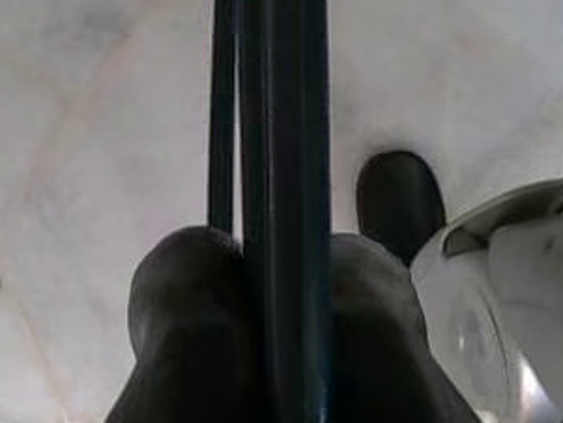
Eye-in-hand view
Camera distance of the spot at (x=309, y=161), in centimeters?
6.6
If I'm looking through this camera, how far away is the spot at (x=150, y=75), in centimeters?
62.1
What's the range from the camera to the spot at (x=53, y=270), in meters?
0.651
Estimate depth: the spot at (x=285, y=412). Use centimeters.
6.3
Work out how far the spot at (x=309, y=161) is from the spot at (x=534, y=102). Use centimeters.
59.5
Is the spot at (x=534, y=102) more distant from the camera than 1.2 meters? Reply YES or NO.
NO
